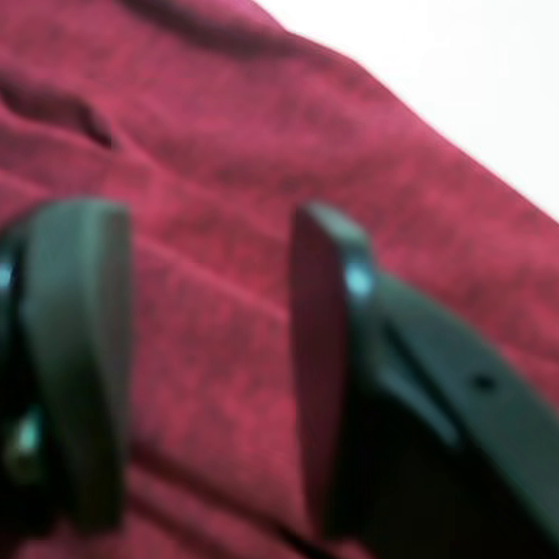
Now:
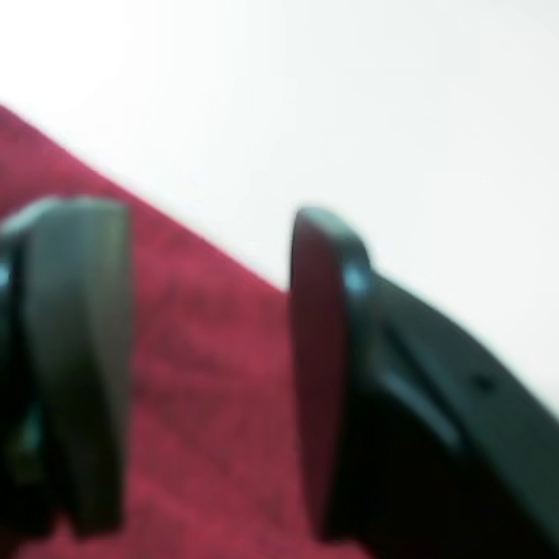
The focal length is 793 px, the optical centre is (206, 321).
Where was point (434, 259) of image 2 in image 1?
out of view
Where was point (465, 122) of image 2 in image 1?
out of view
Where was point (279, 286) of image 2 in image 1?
out of view
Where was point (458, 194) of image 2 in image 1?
out of view
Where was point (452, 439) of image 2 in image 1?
on the gripper
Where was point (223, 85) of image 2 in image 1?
out of view
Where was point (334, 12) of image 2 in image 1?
out of view
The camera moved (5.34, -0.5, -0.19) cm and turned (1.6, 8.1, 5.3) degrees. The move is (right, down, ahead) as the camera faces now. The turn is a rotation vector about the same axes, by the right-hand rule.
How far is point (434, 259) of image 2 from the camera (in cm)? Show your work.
Same point in image 1: out of view, so can't triangulate
Estimated depth ~ 21.8 cm
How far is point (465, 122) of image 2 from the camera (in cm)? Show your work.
Same point in image 1: out of view, so can't triangulate
Estimated depth ~ 23.1 cm
